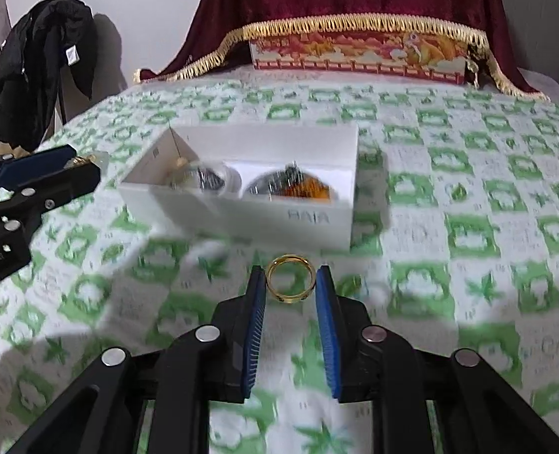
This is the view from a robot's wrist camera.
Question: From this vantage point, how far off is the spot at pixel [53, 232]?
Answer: Around 254 millimeters.

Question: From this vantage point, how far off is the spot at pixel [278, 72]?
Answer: Around 518 millimeters.

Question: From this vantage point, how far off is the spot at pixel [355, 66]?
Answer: Around 472 millimeters.

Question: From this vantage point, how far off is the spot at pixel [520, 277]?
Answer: Around 166 millimeters.

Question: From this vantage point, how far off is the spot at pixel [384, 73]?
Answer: Around 462 millimeters.

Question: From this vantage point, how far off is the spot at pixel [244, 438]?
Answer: Around 131 millimeters.

